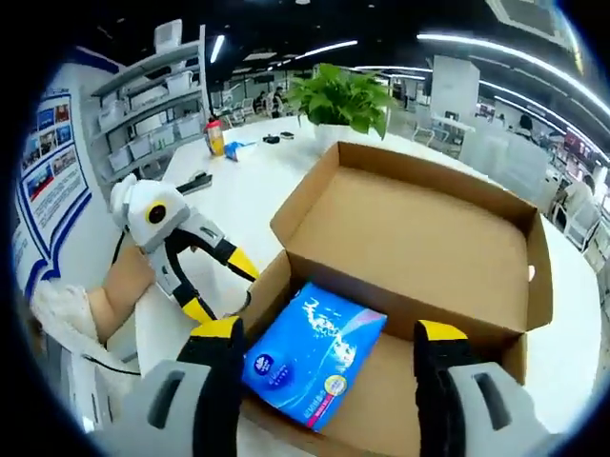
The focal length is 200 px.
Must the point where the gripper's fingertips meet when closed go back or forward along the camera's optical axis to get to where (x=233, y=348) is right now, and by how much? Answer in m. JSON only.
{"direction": "back", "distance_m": 0.052}

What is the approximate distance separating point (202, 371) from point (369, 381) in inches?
7.64

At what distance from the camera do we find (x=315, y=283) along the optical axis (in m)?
0.215

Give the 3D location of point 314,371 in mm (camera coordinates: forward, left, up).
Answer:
(141, 7, -120)

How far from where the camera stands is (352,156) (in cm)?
25.3

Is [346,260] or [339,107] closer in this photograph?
[346,260]

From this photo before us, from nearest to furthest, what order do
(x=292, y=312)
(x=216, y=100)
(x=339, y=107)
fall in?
(x=292, y=312) < (x=339, y=107) < (x=216, y=100)

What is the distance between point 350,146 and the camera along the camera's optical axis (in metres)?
0.244

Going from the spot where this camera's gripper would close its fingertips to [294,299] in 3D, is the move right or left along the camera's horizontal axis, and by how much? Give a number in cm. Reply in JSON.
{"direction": "left", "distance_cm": 4.0}

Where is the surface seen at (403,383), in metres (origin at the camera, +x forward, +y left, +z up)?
(0.167, -0.094, -0.173)

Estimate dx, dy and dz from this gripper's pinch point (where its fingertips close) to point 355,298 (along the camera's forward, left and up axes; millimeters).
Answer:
(69, -24, -13)

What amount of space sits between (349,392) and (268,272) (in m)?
0.161

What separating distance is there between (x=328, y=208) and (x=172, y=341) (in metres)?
0.292

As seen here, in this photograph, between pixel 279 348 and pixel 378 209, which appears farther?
pixel 378 209

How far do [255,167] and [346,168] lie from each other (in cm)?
47.1

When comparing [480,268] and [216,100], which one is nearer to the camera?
[480,268]

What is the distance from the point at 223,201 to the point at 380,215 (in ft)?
1.357

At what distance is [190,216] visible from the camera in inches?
8.07

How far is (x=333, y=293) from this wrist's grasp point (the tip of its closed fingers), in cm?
7.8

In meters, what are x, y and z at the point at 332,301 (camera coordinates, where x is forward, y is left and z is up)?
(0.196, -0.011, -0.071)

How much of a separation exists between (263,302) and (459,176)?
26.9cm

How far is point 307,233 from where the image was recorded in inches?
8.56

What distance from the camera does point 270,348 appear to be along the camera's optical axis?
0.156m

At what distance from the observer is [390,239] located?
203 millimetres

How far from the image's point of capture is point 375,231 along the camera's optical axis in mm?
210

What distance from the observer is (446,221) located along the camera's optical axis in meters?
0.200

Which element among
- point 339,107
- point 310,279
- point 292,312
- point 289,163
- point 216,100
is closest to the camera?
point 292,312
